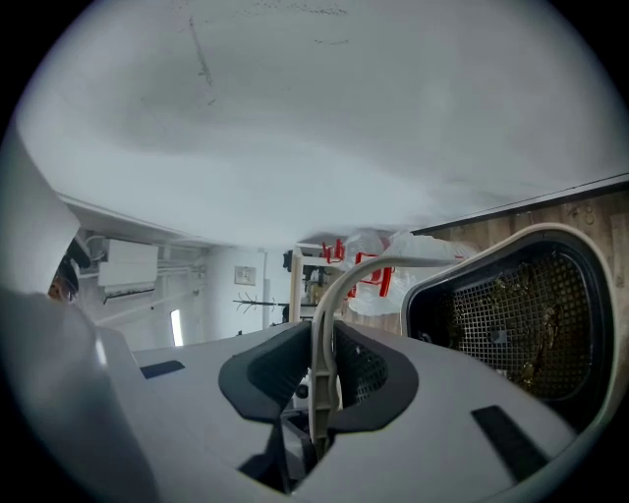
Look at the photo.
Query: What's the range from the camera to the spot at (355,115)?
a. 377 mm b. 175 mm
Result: b
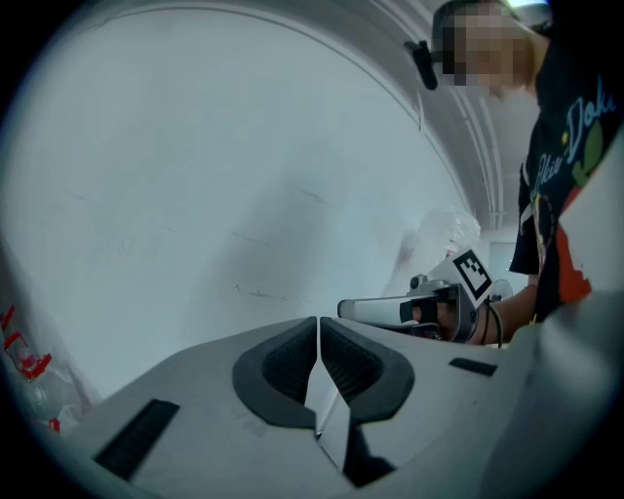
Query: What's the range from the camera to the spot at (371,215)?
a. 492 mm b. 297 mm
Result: a
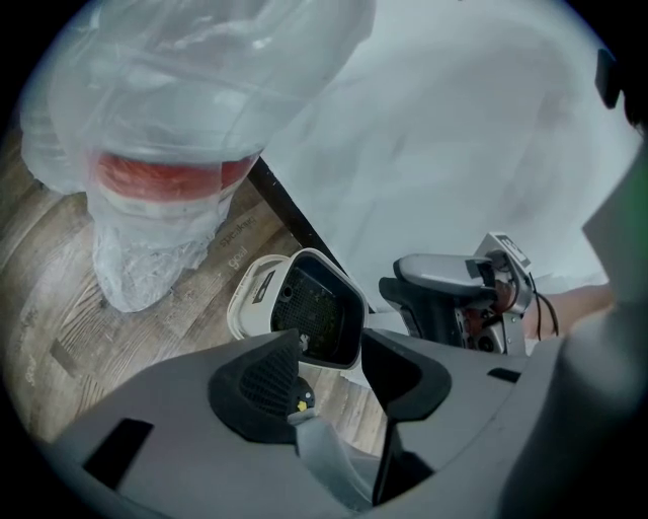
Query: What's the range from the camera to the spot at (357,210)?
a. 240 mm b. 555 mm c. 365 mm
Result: c
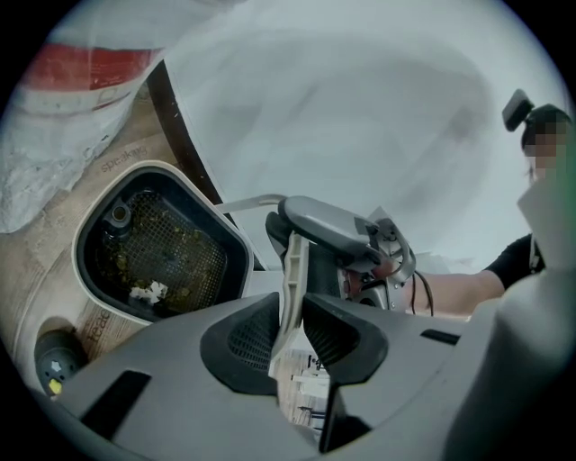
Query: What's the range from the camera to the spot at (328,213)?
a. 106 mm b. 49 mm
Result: a
